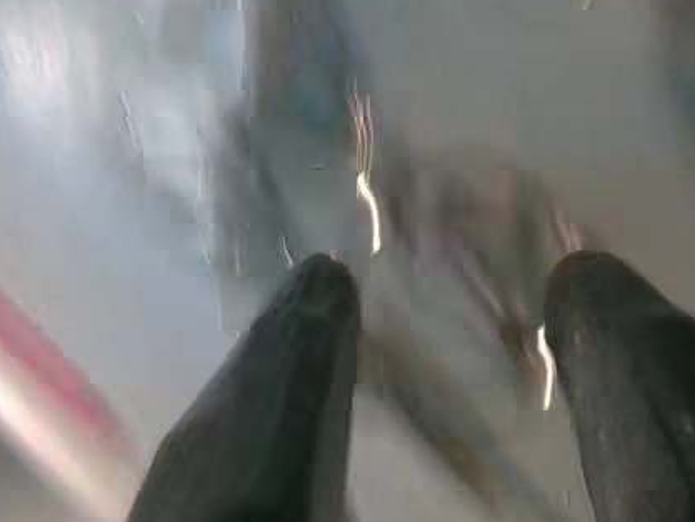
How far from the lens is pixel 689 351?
0.224 feet

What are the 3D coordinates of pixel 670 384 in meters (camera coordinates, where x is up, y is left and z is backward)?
(-0.013, -0.033, -0.066)

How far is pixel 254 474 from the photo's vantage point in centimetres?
6.1

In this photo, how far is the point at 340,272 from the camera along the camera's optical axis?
0.299 ft

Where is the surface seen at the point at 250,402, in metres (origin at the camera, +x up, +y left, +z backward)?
(-0.014, 0.009, -0.067)

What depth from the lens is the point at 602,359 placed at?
0.077 m

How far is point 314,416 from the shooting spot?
6.8 centimetres

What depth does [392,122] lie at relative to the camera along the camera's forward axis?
11.6 centimetres

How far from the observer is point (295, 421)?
6.6 centimetres

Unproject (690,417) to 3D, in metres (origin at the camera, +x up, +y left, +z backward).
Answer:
(-0.015, -0.033, -0.062)

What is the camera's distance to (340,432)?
0.246 ft

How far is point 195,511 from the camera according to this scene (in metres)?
0.060
